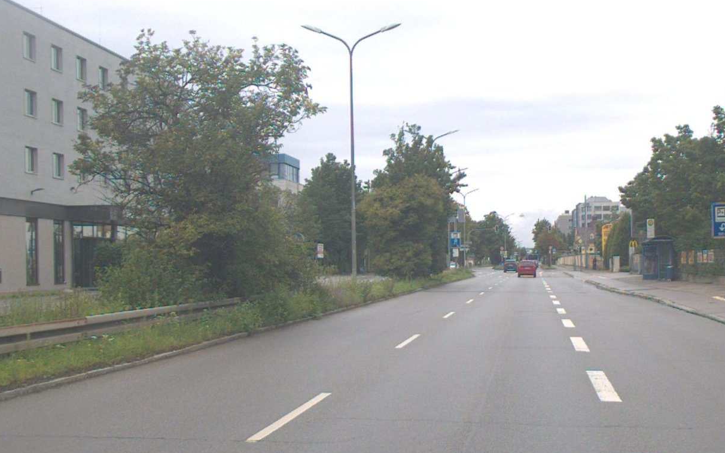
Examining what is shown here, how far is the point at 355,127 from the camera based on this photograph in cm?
3927

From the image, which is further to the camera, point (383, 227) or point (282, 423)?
point (383, 227)

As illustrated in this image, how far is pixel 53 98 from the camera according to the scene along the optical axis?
2374 inches

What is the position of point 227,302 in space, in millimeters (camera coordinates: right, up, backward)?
(-2766, -1496, -20198)

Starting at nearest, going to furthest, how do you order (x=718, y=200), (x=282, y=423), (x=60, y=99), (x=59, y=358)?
(x=282, y=423)
(x=59, y=358)
(x=718, y=200)
(x=60, y=99)

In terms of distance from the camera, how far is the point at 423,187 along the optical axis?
52729mm

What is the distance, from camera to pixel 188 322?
685 inches

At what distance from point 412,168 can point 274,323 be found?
33.2 metres

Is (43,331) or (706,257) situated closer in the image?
(43,331)

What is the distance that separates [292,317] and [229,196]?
336cm

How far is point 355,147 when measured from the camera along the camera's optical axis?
1543 inches

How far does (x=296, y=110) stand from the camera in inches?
820

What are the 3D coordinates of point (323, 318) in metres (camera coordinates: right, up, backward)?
(-1.00, -2.28, -25.27)

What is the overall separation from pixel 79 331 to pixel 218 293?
6.47 metres

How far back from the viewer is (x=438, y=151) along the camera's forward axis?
54.5m

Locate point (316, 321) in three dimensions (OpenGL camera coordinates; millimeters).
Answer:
(-1149, -2252, -24197)

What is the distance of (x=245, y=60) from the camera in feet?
69.8

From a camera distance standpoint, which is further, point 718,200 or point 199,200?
point 718,200

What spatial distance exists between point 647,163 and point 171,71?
3991 centimetres

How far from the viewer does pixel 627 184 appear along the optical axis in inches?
2794

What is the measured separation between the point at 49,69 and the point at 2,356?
51071 millimetres

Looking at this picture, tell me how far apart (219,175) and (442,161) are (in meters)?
40.3

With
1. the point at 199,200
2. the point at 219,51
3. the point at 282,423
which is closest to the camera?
the point at 282,423
